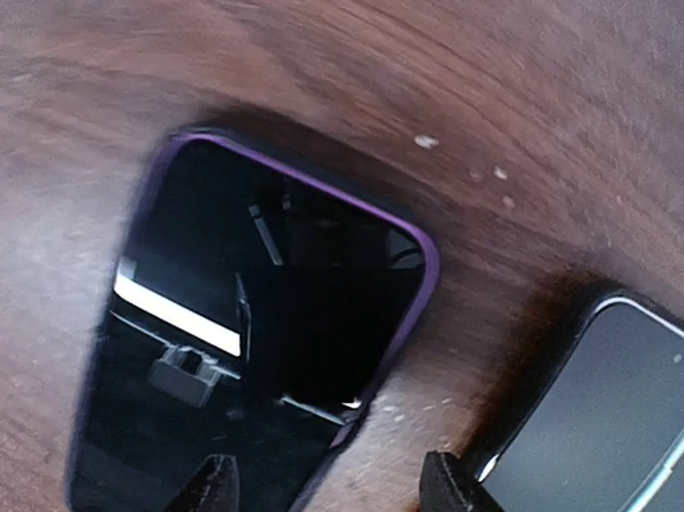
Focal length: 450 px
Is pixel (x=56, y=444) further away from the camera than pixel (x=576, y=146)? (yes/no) Yes.
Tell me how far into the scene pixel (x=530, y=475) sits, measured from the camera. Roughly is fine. Seen from the camera, pixel (x=530, y=475) lies at a depth of 118 mm.
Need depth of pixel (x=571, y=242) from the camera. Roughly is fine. From where the picture was taken, pixel (x=571, y=242) is about 115 mm away.
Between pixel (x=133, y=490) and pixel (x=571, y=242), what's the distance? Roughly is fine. The direct distance between pixel (x=133, y=490) and pixel (x=571, y=242) works out to 155 mm.
